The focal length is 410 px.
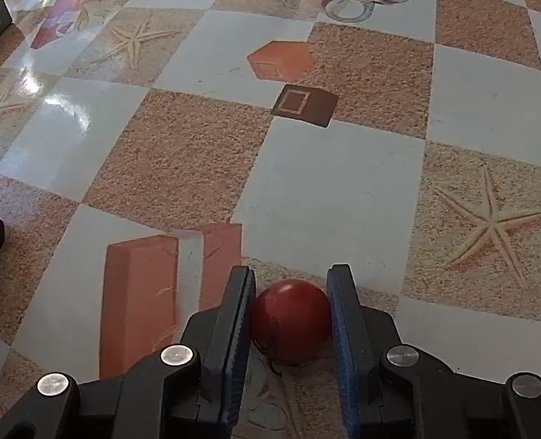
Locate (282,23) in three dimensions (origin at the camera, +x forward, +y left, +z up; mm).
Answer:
(197, -6, 102)

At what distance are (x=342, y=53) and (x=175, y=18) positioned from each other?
10.0 centimetres

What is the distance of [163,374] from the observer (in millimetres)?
76

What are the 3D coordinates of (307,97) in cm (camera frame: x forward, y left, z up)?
(16.9, -1.6, 5.2)

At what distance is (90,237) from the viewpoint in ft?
0.483

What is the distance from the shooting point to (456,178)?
0.144 meters

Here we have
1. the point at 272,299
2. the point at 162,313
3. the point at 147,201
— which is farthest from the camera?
the point at 147,201

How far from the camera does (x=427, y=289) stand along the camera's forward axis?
127mm

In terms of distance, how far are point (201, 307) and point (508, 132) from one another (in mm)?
141

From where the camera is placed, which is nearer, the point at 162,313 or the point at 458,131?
the point at 162,313

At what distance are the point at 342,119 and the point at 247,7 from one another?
99 mm

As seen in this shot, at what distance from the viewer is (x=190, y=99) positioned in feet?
0.575

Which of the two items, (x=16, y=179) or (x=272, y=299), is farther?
(x=16, y=179)

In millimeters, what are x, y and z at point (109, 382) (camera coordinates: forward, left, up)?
(79, 35, -36)

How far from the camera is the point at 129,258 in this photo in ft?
0.466

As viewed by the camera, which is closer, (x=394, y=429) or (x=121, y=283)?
(x=394, y=429)

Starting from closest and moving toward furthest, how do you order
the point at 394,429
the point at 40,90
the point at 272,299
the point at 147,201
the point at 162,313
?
the point at 394,429
the point at 272,299
the point at 162,313
the point at 147,201
the point at 40,90

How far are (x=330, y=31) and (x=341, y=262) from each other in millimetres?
123

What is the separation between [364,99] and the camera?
0.544 ft

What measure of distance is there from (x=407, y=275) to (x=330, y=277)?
0.030 metres

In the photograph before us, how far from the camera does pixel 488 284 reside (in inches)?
4.89

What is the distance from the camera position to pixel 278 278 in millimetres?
133

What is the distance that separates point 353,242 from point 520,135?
90 millimetres
